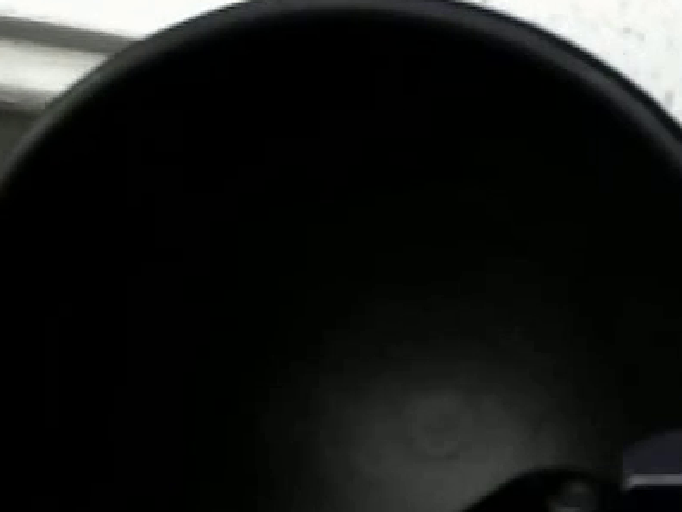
The extra depth of the spot at pixel (422, 433) over the spot at pixel (674, 454) is 7 centimetres.
Seen from the camera, the spot at pixel (415, 374) lies at a depth of 21 centimetres.
From the camera's viewpoint, the farther of the spot at pixel (314, 507) and the spot at pixel (92, 21) is the spot at pixel (92, 21).
Looking through the camera, the spot at pixel (519, 431) is about 20 centimetres away.
The spot at pixel (264, 464) sits 20 centimetres from the camera.
The direct distance between the spot at pixel (314, 507) and the spot at pixel (415, 374) works out to 3 centimetres.
